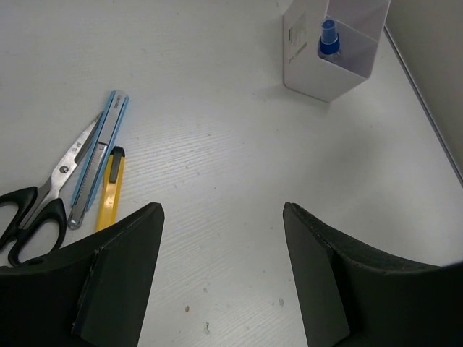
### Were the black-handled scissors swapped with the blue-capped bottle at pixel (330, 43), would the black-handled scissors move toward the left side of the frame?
No.

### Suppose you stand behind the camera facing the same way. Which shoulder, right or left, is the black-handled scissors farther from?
Right.

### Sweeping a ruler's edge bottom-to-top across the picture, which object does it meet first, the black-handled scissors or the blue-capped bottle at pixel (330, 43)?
The black-handled scissors.

